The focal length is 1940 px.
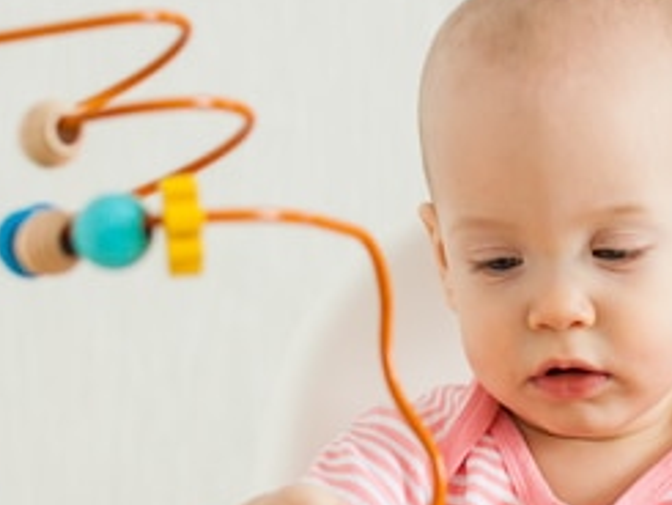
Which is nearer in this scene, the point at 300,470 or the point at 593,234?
the point at 593,234

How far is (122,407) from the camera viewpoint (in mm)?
2230

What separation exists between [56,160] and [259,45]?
156 cm

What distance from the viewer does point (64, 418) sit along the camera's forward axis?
224cm

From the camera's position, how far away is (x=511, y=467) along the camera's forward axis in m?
0.99

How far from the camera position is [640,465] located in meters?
1.00

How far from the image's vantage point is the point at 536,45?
939mm

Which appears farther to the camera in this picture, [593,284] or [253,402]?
[253,402]

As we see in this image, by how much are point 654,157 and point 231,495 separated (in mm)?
1365

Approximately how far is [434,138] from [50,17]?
1329mm

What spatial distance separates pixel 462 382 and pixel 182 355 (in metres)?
1.10

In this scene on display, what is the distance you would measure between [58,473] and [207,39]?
20.6 inches

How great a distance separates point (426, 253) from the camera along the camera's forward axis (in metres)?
1.16

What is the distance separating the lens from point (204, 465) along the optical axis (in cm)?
222

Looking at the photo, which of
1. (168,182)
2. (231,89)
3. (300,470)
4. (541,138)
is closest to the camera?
(168,182)

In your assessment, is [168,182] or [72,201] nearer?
[168,182]

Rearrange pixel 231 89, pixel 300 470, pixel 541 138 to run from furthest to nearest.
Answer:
pixel 231 89 → pixel 300 470 → pixel 541 138

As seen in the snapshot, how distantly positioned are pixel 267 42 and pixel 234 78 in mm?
54

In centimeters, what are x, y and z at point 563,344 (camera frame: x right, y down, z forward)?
(11, 4, 93)

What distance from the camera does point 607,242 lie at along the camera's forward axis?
0.93m

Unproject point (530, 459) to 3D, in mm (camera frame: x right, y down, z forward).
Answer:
(100, 107, 998)

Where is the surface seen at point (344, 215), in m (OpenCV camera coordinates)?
(0.01, -0.04, 2.18)

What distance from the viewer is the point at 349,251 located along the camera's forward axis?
2082mm
